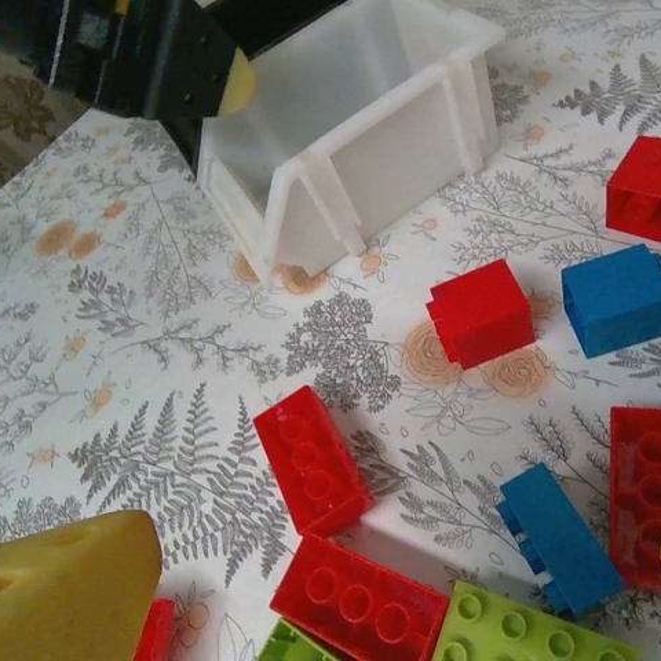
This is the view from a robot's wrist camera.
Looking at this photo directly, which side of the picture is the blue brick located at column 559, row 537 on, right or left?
Right
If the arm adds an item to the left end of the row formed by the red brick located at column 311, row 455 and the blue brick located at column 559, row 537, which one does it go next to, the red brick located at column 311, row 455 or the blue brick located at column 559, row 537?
The red brick
